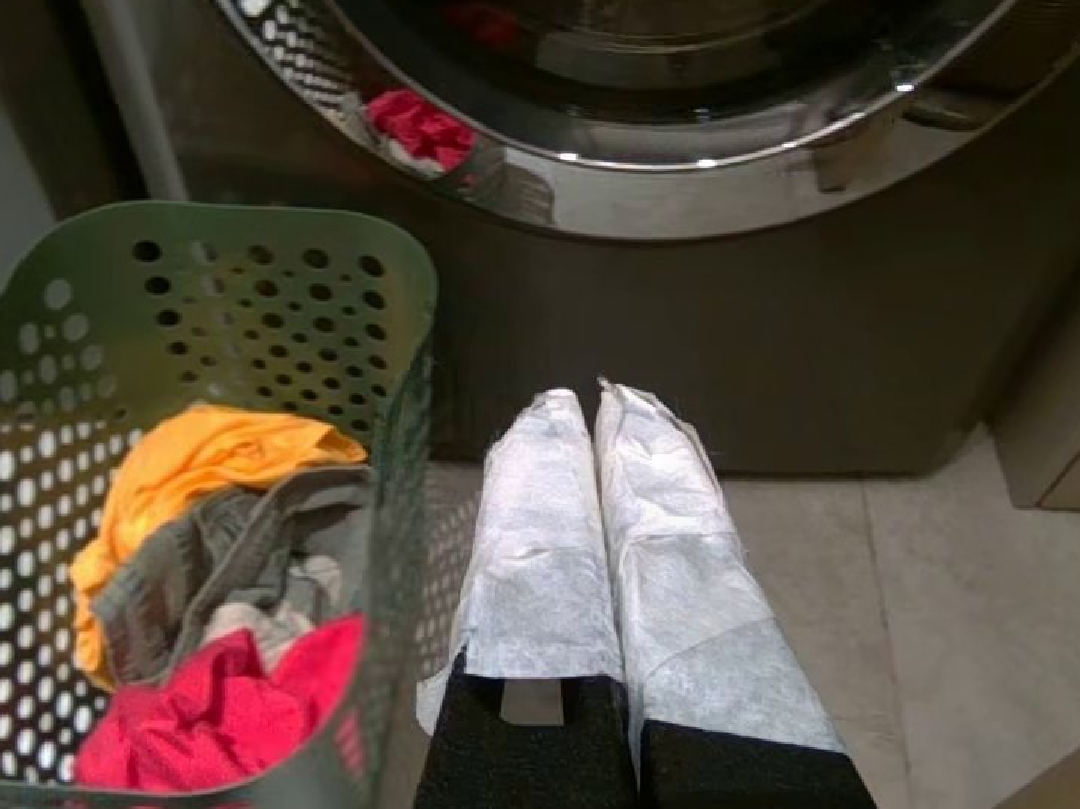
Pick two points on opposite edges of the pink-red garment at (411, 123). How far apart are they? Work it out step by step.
True span ≈ 6.5 cm
Edges: (373, 99), (465, 158)
Span in pixels = √((465 - 373)² + (158 - 99)²) = 109 px
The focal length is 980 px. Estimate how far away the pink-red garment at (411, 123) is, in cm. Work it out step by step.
Distance from the camera = focal length × true span / span in pixels = 980 × 6.5 / 109 = 58.4 cm
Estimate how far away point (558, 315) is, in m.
0.735
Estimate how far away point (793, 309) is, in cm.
71.2
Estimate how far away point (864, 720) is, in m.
0.781
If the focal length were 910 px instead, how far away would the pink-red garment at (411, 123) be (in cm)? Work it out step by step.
Distance from the camera = focal length × true span / span in pixels = 910 × 6.5 / 109 = 54.3 cm
